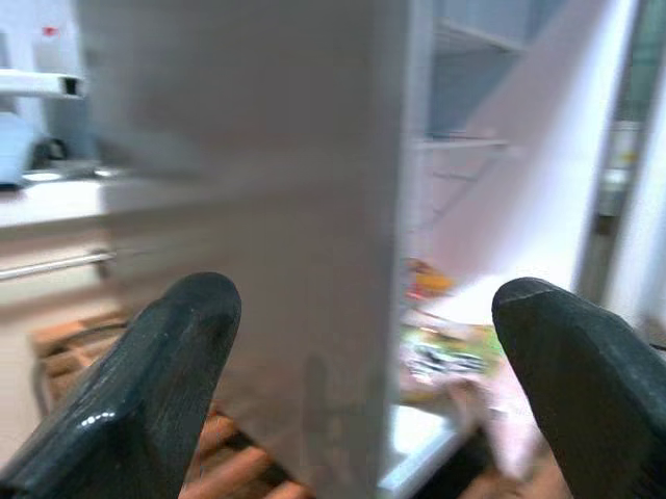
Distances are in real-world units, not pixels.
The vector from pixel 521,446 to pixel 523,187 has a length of thirty-three centimetres.
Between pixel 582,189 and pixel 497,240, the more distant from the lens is pixel 497,240.
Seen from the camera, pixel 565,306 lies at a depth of eight centimetres.
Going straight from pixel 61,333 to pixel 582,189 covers sixty-two centimetres.
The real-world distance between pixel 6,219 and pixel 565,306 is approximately fifty-two centimetres.
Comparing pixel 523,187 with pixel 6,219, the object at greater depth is pixel 523,187.
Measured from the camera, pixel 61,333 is forty-nine centimetres away.
